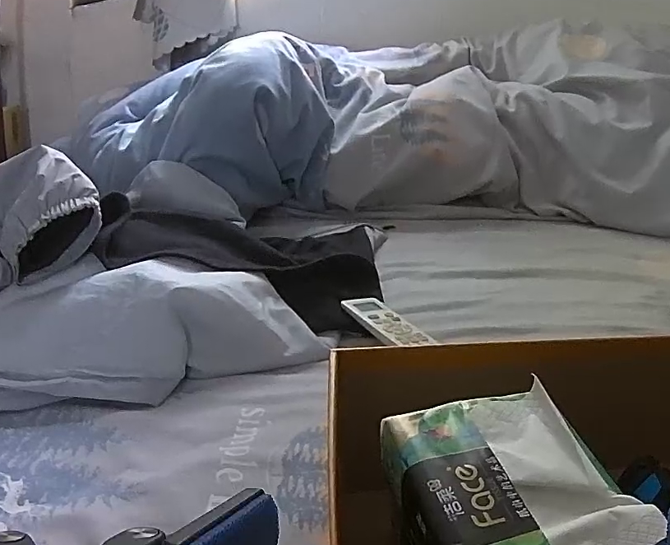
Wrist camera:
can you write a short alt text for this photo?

an unmade bed with clothes and a remote on it, behind a wooden box holding a pack of tissues.

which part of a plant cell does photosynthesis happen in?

the chloroplasts

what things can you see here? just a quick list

bed, duvet, grey and black clothing, white remote, pack of tissues, wooden box

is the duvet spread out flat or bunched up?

it's bunched up in a heap towards the back of the bed.

What distance is the surface at (464, 213) from the camera at? Round it.

approximately 38 inches

If I drew a straight line from the rumpled duvet near (545, 128) to the surface at (203, 443), how long would it be? Round it.

approximately 31 inches

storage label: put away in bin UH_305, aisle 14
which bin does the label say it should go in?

it should go in bin UH_305.

